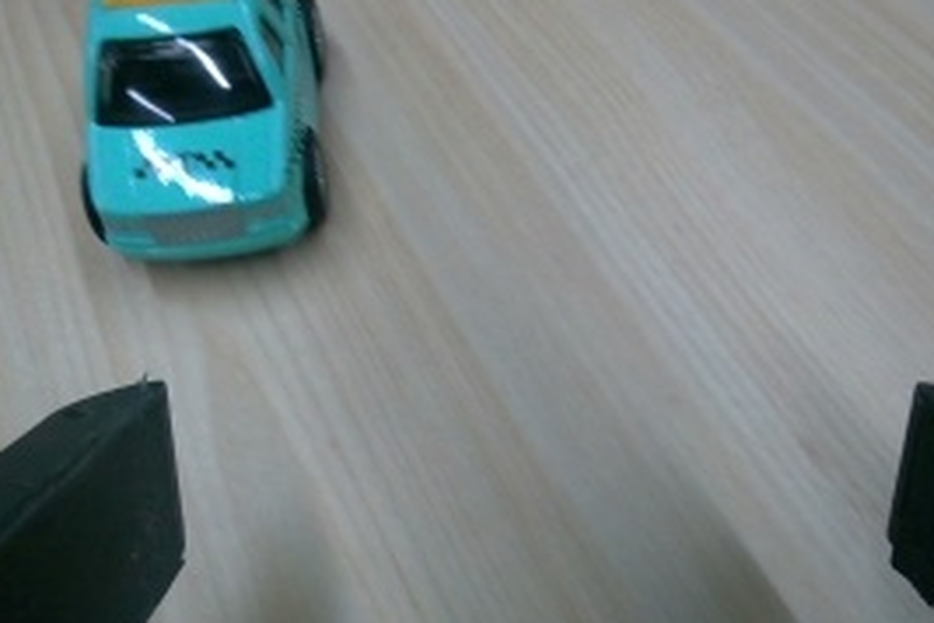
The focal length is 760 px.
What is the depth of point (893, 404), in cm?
12.7
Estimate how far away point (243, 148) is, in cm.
12.3
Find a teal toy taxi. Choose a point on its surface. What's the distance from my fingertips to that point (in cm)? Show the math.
Where the fingertips would meet: at (527, 400), depth ≈ 11.2 cm
Teal toy taxi: at (204, 173), depth ≈ 12.1 cm
Forward = object depth - fingertip depth = 12.1 - 11.2 = 0.9 cm
Right of the fingertips ≈ -5.1 cm
Down from the fingertips ≈ -3.6 cm
Straight-line distance = √(forward² + right² + down²) = √(0.9² + (-5.1)² + (-3.6)²) = 6.3 cm
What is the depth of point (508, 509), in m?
0.121
